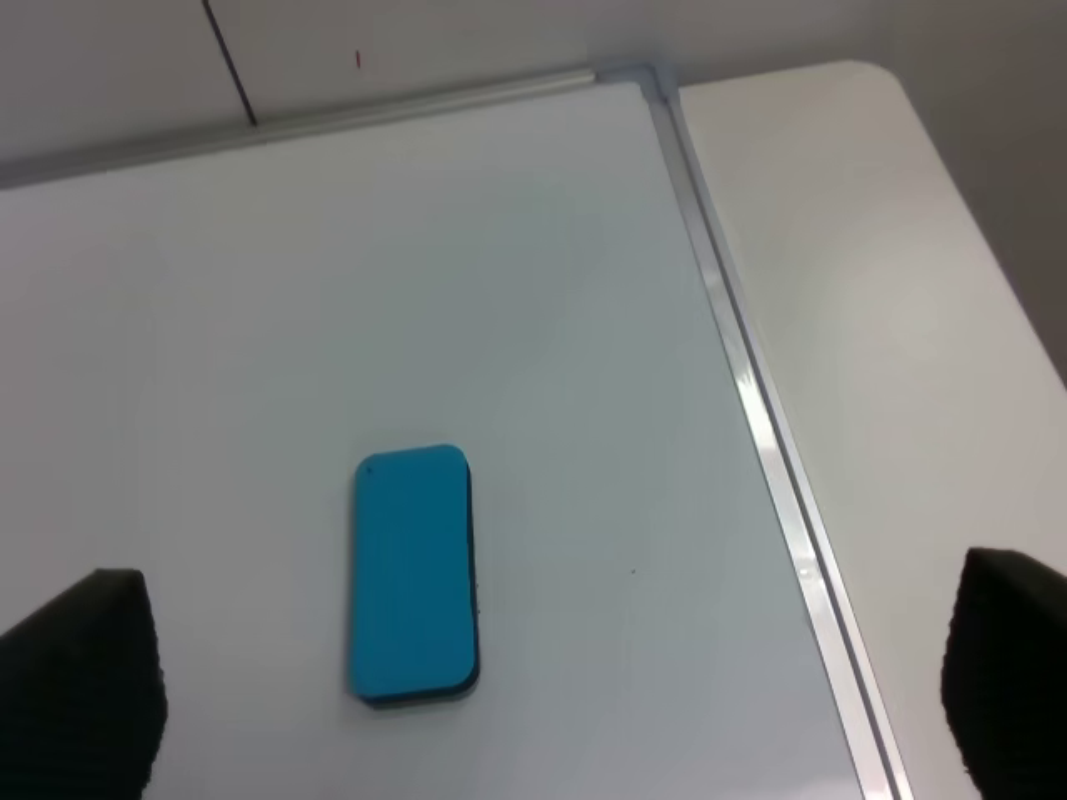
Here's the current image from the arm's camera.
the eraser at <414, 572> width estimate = 5.2 centimeters.
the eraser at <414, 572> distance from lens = 41.3 centimeters.
